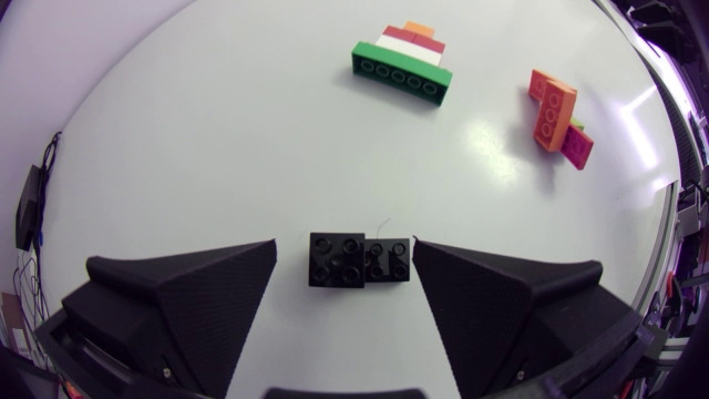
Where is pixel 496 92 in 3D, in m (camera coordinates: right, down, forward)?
(0.167, -0.095, 0.225)

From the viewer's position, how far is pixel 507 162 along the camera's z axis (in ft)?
0.657

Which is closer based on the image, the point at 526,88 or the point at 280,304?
the point at 280,304

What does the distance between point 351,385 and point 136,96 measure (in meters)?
0.461

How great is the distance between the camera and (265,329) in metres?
0.174

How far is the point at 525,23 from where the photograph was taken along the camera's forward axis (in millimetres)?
264

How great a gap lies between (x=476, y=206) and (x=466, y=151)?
0.051 metres

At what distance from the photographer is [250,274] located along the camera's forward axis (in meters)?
0.088

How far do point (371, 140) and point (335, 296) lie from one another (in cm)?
13.4

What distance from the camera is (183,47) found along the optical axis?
301 mm

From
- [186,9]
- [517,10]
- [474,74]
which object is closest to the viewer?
[474,74]

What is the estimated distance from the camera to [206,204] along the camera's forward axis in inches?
8.38

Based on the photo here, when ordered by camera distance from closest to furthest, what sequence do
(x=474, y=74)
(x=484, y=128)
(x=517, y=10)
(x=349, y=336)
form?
(x=349, y=336), (x=484, y=128), (x=474, y=74), (x=517, y=10)

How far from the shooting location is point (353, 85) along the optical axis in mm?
238

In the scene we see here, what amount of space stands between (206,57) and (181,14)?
22.3 cm

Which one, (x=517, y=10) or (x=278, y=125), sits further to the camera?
(x=517, y=10)

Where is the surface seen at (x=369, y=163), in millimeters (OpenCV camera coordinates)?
(23, -14, 211)

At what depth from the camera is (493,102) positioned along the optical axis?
22.1 cm

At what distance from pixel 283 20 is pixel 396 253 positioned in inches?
12.46

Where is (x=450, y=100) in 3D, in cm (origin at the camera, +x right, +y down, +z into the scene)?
(10.7, -7.9, 22.5)

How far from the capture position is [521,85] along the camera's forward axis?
226mm

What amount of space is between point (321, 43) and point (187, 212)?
0.769 feet
